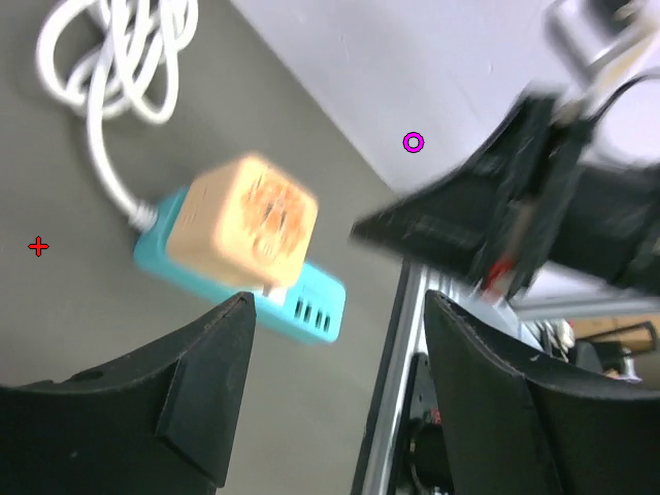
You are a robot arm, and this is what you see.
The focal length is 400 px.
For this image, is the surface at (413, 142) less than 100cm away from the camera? yes
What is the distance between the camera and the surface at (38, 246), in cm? about 20.5cm
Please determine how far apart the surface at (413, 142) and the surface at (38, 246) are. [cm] about 38.8cm
